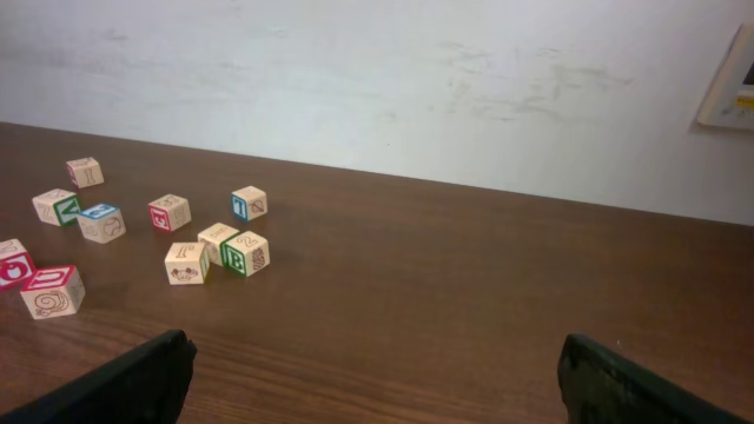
Side of the tan block @ x=186, y=260 with respect to the end effector: left or right?
Answer: left
What's the distance from my viewpoint to the tan block @ x=186, y=260? Round it. Say it as you would aloud.
Answer: thirty-five centimetres
